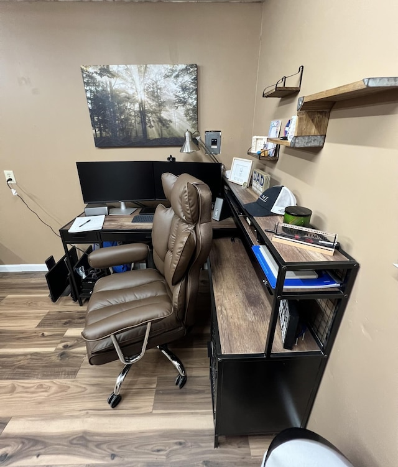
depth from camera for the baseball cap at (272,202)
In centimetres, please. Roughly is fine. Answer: It's about 144 cm away.
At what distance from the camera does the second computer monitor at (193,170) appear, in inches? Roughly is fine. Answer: 88 in from the camera.
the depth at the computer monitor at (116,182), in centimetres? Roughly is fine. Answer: Roughly 226 cm.
